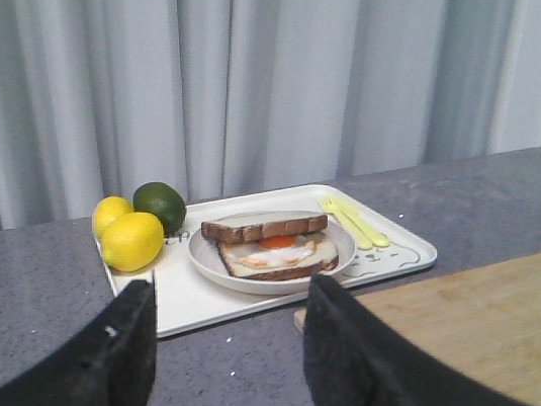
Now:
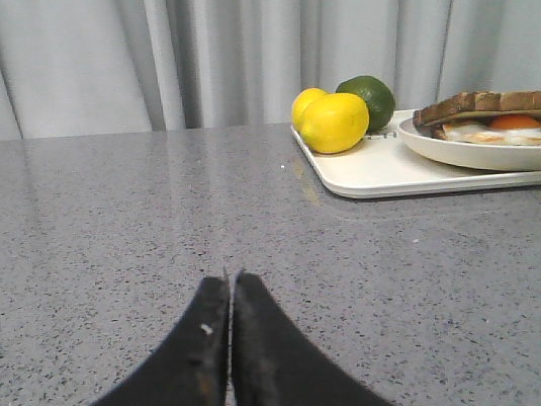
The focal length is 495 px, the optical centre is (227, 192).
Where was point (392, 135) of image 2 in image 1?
[186, 236]
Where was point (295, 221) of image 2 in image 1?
hidden
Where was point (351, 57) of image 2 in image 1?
[146, 156]
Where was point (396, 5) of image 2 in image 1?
[182, 112]
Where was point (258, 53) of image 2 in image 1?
[55, 153]
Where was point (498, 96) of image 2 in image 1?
[260, 227]
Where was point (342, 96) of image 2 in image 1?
[137, 218]
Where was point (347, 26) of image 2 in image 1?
[140, 130]
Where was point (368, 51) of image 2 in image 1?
[161, 151]
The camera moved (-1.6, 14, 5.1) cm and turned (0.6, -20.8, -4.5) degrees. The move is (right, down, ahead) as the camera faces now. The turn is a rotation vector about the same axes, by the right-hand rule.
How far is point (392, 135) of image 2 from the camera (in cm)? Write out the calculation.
In image 1: (186, 236)
Lens distortion: small
Without the rotation = (186, 236) rotated by (-0.6, 20.8, 4.5) degrees = (366, 247)
Disparity in y = 247 - 135 = 112 px
Pixels from centre = 247 - 192 = 55 px
Depth = (focal length * move down - pixels from centre * move ahead) / disparity = (495 * 14 - 55 * 5.1) / 112 = (6930 - 280.5) / 112 = 6649.5 / 112 = 59.4 cm
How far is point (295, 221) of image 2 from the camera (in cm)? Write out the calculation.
In image 1: hidden, so can't triangulate
Estimated depth ~ 38.9 cm
